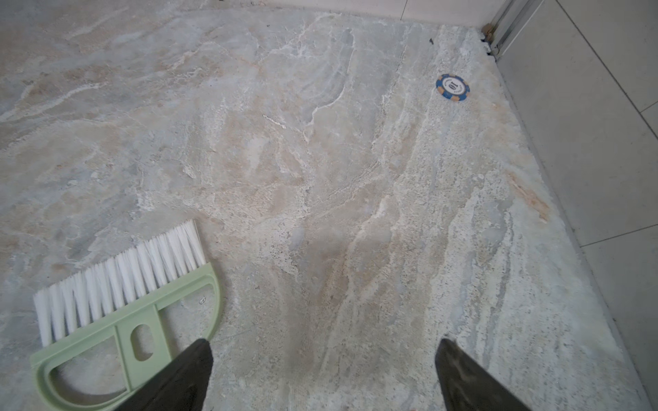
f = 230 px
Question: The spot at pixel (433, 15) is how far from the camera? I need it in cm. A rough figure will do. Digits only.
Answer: 36

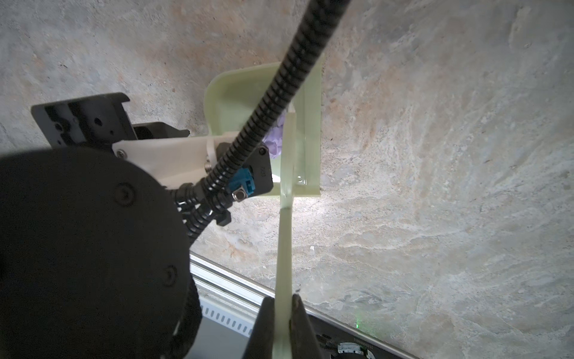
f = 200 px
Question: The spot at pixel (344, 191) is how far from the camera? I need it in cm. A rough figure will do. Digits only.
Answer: 24

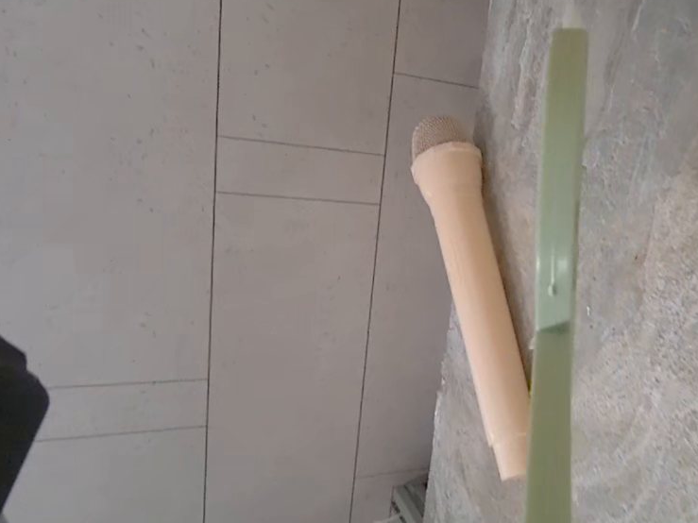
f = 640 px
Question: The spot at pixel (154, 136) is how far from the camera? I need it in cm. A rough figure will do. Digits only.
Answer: 50

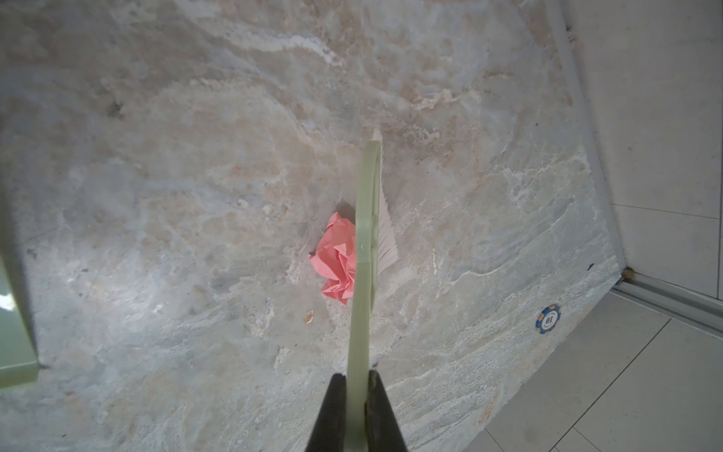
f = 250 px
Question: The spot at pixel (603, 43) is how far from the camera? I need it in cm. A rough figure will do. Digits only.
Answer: 23

